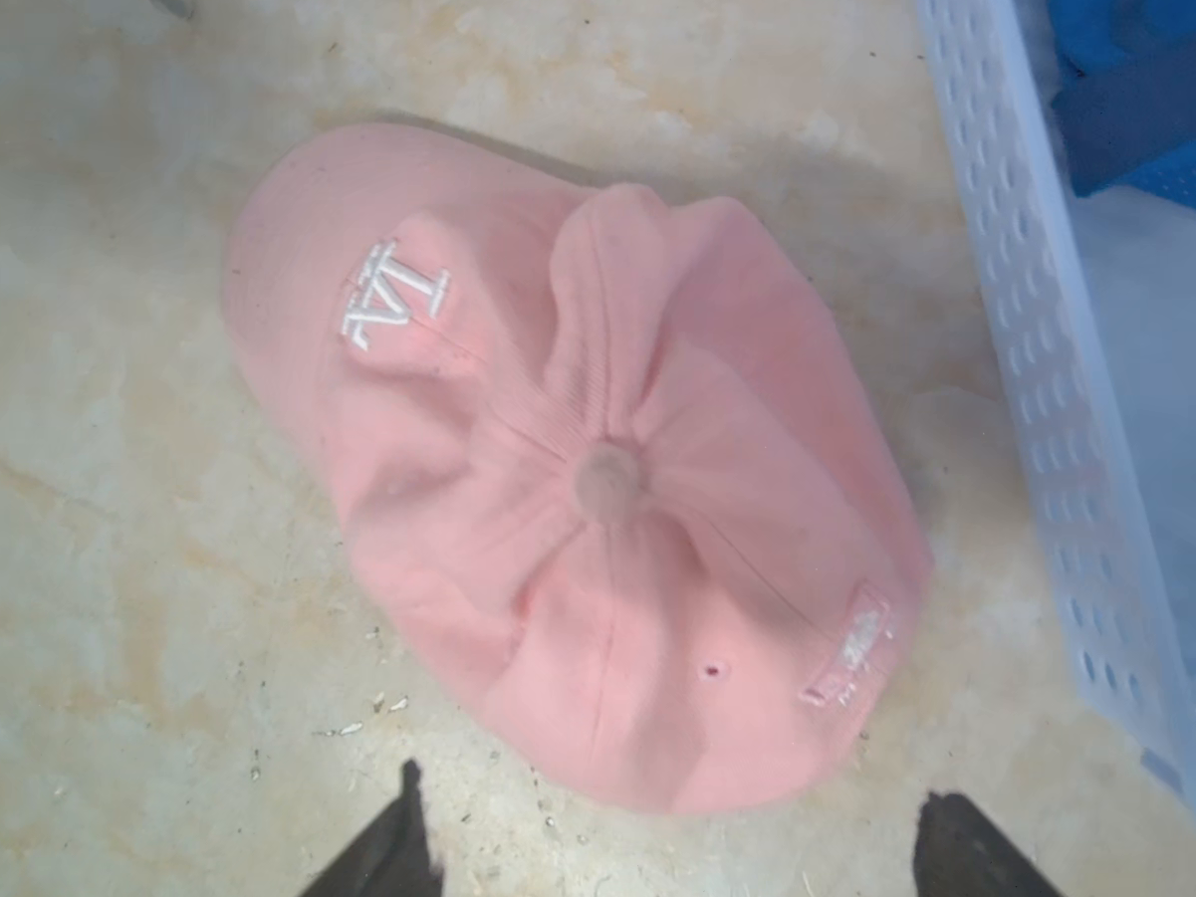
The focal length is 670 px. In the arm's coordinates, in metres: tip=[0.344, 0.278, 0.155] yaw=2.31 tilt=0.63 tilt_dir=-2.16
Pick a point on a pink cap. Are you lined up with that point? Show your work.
Pink cap: at (551, 372)
Where the gripper would land, going straight down: (731, 697)
Offset right in the image ≈ -0.041 m
Offset up in the image ≈ 0.070 m
Image right, in the arm's axes = (cos(yaw), sin(yaw)) = (cos(2.31), sin(2.31)) = (-0.674, 0.739)
Image up, in the arm's axes = (-sin(yaw), cos(yaw)) = (-0.739, -0.674)
Move = offset right × image right + offset up × image up = -0.041 × (-0.674, 0.739) + 0.070 × (-0.739, -0.674) = (-0.024, -0.077) m
Goal = tip + move = (0.344, 0.278) + (-0.024, -0.077) = (0.320, 0.201) m
Distance to move = √((-0.024)² + (-0.077)²) = 0.081 m
Lined up (within 0.02 m)? 0.081 ≥ 0.02, so no
